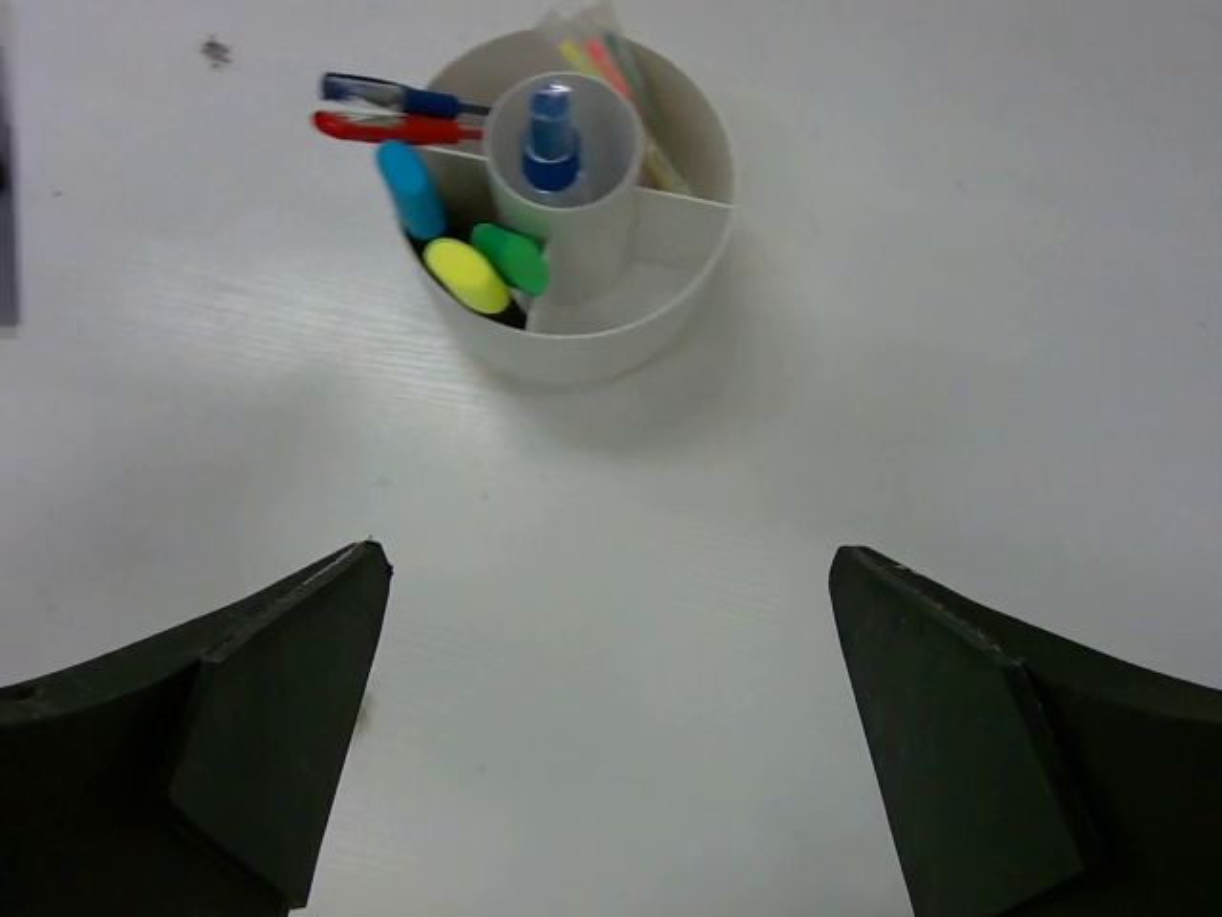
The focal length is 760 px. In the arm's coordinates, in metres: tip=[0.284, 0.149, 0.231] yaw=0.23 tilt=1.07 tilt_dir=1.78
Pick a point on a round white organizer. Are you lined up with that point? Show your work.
Round white organizer: at (592, 339)
Going straight down, the gripper lands at: (603, 595)
Gap right in the image ~ -0.003 m
Gap up in the image ~ 0.099 m
Image right, in the arm's axes = (cos(yaw), sin(yaw)) = (cos(0.23), sin(0.23)) = (0.974, 0.228)
Image up, in the arm's axes = (-sin(yaw), cos(yaw)) = (-0.228, 0.974)
Move = gap right * image right + gap up * image up = -0.003 * (0.974, 0.228) + 0.099 * (-0.228, 0.974) = (-0.025, 0.096) m
Goal = tip + move = (0.284, 0.149) + (-0.025, 0.096) = (0.259, 0.245) m
Length of the move = sqrt((-0.025)**2 + 0.096**2) = 0.099 m
Lined up (within 0.02 m)? 0.099 >= 0.02, so no
